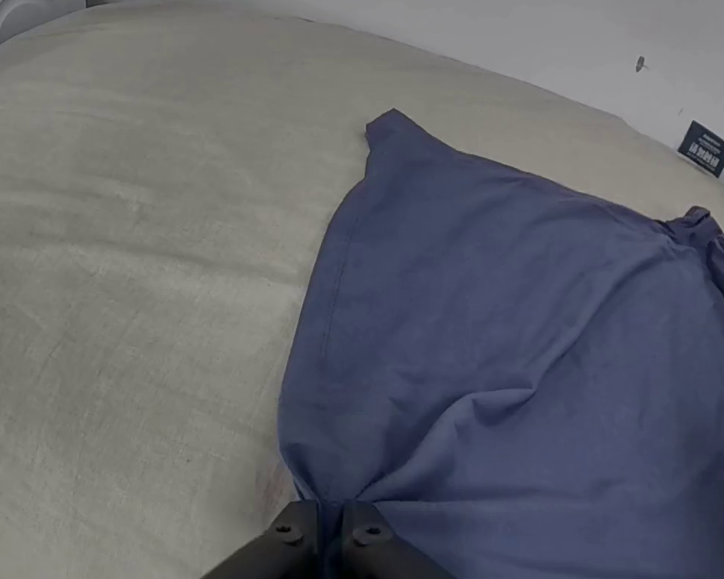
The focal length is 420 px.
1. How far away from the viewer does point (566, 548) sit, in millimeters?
181 millimeters
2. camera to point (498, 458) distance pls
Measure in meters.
0.212 meters
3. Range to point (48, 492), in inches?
6.0 inches
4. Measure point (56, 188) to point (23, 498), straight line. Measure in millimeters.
270 millimeters
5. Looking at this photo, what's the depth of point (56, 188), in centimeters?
30.2 centimeters
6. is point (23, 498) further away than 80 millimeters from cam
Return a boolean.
true
